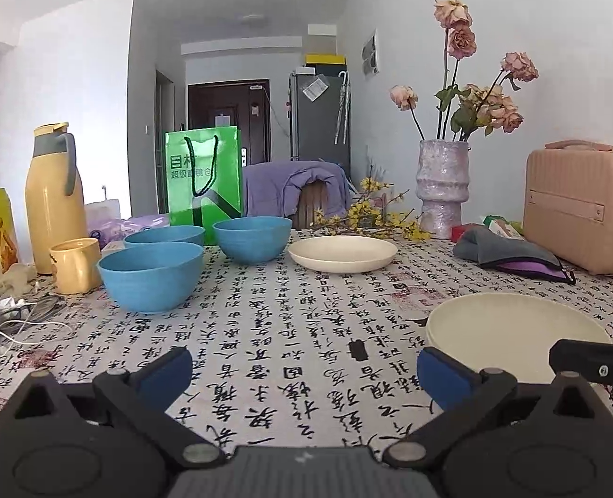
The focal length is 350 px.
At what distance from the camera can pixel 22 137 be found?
2.385 meters

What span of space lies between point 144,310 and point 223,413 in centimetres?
21.4

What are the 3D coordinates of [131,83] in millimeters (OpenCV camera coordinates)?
(-1517, -1452, 2562)

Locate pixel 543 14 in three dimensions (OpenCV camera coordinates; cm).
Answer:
(66.1, -66.8, 65.6)

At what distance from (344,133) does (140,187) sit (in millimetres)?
1961

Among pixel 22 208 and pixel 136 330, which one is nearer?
pixel 136 330

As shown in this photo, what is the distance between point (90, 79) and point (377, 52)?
2.359 metres

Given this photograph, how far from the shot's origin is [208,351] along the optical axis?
1.094 ft

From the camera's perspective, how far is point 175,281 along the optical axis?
395 millimetres

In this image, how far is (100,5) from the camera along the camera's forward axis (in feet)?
7.241

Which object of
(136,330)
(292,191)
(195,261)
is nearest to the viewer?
(136,330)

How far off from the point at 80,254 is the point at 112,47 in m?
2.876

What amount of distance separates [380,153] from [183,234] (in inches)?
78.90

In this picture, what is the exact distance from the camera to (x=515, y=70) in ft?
2.072

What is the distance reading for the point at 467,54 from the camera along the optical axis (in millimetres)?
587

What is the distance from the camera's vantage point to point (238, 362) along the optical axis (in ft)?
1.033

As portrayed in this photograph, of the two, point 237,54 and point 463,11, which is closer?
point 463,11

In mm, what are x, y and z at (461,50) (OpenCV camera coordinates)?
(308, -399, 576)

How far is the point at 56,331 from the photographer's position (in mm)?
354

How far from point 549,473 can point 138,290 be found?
0.410 metres

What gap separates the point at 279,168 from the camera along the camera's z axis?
4.721 feet

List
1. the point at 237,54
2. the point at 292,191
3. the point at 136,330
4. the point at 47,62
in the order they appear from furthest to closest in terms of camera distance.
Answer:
the point at 237,54 → the point at 47,62 → the point at 292,191 → the point at 136,330

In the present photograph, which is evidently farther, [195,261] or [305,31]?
[305,31]
